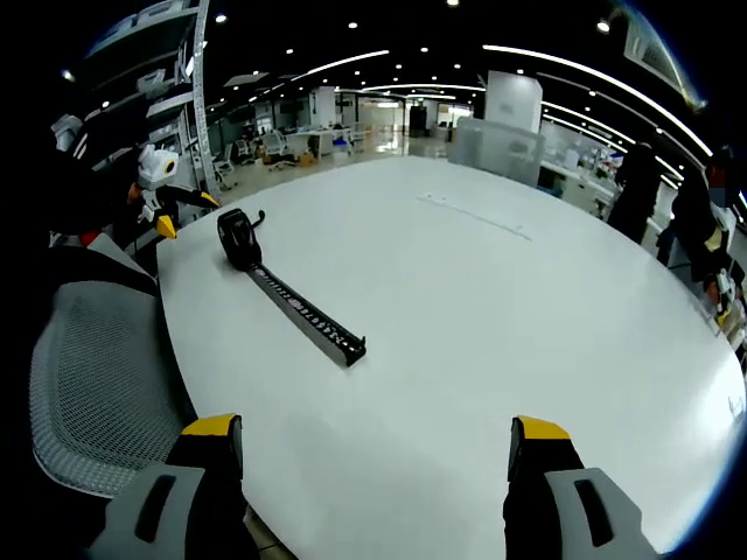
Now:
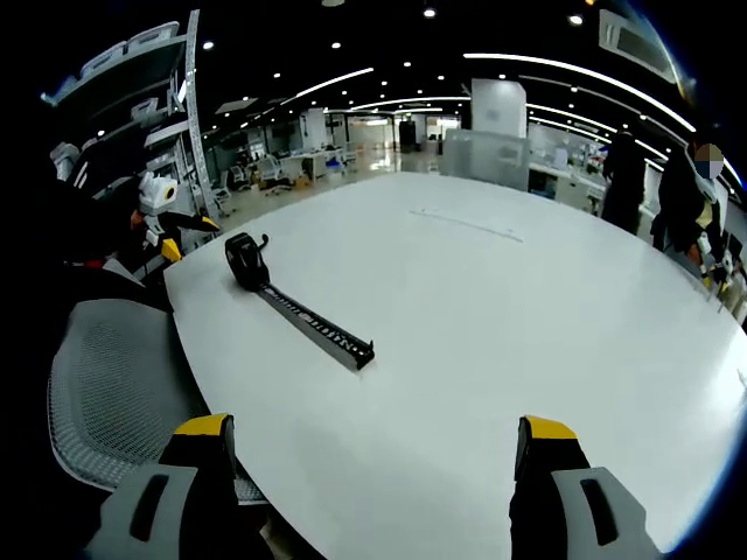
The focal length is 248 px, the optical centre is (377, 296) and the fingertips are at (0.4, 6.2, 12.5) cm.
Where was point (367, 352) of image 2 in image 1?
[359, 348]
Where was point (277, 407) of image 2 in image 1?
[262, 402]
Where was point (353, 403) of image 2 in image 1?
[343, 398]
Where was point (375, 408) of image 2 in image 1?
[364, 408]
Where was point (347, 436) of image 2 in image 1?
[340, 432]
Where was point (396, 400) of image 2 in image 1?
[386, 401]
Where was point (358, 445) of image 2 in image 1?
[352, 441]
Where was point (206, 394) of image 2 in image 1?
[189, 387]
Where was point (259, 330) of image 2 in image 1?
[247, 315]
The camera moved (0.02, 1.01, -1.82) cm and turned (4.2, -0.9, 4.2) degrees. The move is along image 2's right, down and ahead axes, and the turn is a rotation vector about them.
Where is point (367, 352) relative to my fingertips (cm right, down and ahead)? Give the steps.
Same point in image 1: (359, 348)
Lens distortion: small
Corrected for the turn = (359, 348) rotated by (-4.2, 0.9, -4.2) degrees = (367, 368)
Shift in y = 368 - 352 = 16 px
Pixels from centre = 368 - 296 = 72 px
Depth = (focal length * move down - pixels from centre * move ahead) / shift = (248 * 1.01 - 72 * (-1.82)) / 16 = (250.48 - (-131.04)) / 16 = 381.52 / 16 = 23.8 cm
Right of the camera = (x - centre x) * depth / focal length = (367 - 377) * 23.8 / 248 = -1.0 cm
Down from the camera = (y - centre y) * depth / focal length = (352 - 296) * 23.8 / 248 = 5.4 cm
Offset = (right, down, depth) - fingertips = (-1.0, 5.4, 23.8) - (0.4, 6.2, 12.5) = (-1.4, -0.8, 11.3) cm
Is that point where the fingertips would close? no
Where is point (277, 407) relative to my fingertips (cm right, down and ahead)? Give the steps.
Same point in image 1: (262, 402)
Lens distortion: large, but it has little effect on this depth
Corrected for the turn = (262, 402) rotated by (-4.2, 0.9, -4.2) degrees = (272, 432)
Shift in y = 432 - 407 = 25 px
Pixels from centre = 432 - 296 = 136 px
Depth = (focal length * move down - pixels from centre * move ahead) / shift = (248 * 1.01 - 136 * (-1.82)) / 25 = (250.48 - (-247.52)) / 25 = 498 / 25 = 19.9 cm
Right of the camera ~ -9.3 cm
Down from the camera ~ 10.3 cm
Offset = (right, down, depth) - fingertips = (-9.3, 10.3, 19.9) - (0.4, 6.2, 12.5) = (-9.7, 4.1, 7.4) cm
Is that point where the fingertips would close? no
